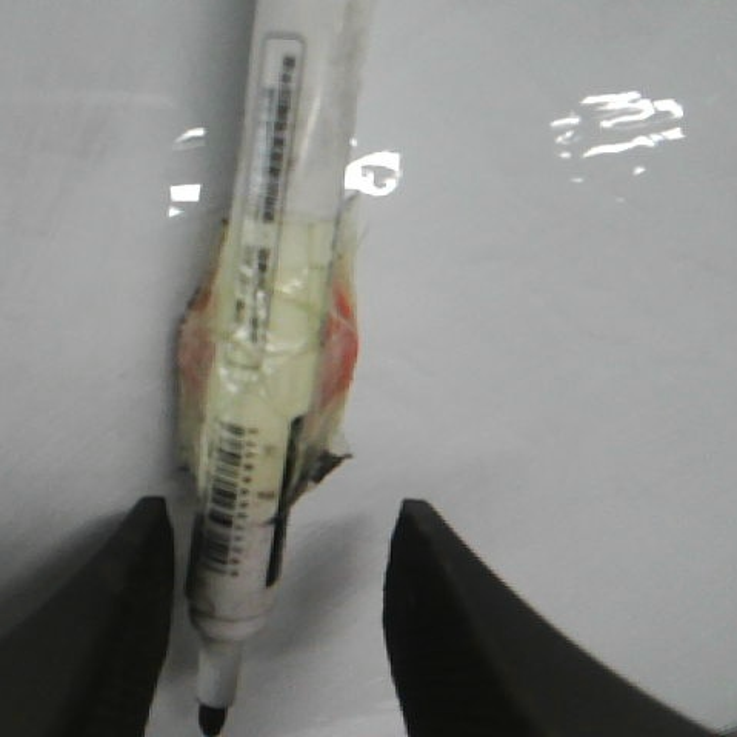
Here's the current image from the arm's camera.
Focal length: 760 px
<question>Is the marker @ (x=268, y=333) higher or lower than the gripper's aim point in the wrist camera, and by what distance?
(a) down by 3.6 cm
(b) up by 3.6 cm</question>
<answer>(b)</answer>
